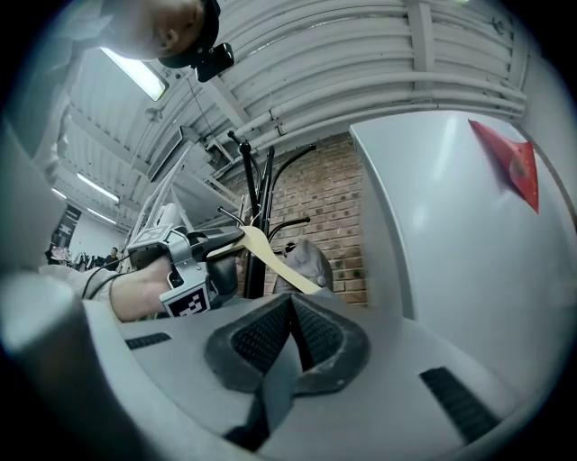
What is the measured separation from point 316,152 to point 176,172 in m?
1.060

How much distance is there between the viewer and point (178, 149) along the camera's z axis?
4.012 ft

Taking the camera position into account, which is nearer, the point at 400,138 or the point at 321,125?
the point at 400,138

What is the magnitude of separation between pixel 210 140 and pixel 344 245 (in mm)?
1766

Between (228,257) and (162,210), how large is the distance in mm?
931

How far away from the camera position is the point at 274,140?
1.117 m

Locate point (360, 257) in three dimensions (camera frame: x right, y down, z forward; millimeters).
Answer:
(367, 148, 657)

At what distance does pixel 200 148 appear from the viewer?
47.69 inches

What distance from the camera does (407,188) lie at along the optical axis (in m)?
0.126

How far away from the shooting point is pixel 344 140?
3.319 ft

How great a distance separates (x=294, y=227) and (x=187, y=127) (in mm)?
1687

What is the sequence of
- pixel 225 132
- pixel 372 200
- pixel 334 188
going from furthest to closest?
pixel 225 132
pixel 334 188
pixel 372 200

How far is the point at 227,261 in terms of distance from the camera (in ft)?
0.729

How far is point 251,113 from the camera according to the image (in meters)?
1.203

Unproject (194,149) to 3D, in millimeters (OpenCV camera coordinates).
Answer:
(-1057, -885, 1203)

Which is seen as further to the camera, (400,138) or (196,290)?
(400,138)

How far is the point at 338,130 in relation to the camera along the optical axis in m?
1.069
